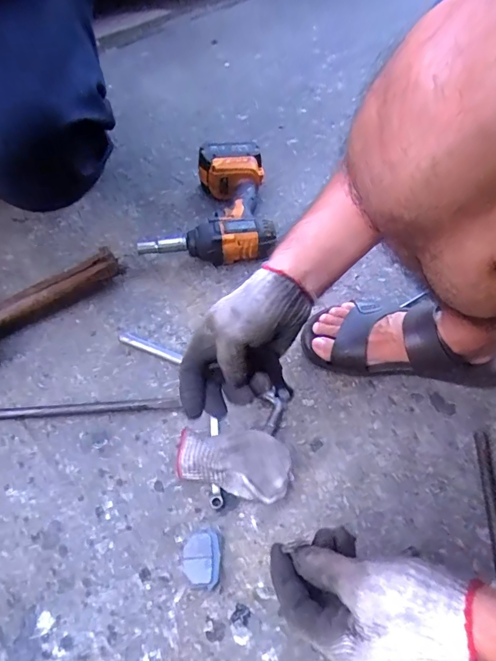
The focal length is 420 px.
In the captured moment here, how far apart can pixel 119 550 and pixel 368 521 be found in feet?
0.851

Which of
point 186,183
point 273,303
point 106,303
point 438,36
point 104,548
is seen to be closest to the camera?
point 438,36

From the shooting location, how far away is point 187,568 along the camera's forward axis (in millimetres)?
407

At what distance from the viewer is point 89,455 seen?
483 millimetres

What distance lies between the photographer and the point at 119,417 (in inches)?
20.05

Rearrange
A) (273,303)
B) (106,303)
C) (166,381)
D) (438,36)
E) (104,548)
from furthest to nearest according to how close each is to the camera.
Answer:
(106,303) → (166,381) → (104,548) → (273,303) → (438,36)

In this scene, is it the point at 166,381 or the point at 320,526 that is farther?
the point at 166,381

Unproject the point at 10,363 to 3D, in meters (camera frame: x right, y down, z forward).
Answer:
(-0.315, 0.043, 0.562)

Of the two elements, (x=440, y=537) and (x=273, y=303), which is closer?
(x=273, y=303)

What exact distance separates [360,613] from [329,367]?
317 millimetres

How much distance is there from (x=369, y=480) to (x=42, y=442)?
1.242ft

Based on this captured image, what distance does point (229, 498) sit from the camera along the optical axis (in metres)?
0.455

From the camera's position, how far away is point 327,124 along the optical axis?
100.3 centimetres

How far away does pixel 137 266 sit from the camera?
0.684 metres

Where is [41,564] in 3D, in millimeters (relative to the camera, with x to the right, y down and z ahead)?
(-203, 230, 416)

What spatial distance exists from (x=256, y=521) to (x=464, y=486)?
0.237 m

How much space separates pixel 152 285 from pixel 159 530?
35.5 cm

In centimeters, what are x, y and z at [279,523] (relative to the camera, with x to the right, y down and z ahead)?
(3.3, 20.3, 44.5)

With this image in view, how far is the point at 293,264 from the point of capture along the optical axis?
36.6 cm

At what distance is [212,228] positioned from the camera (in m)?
0.647

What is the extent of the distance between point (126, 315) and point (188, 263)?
137 mm

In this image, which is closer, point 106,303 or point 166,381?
point 166,381

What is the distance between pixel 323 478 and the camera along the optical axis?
0.477 m
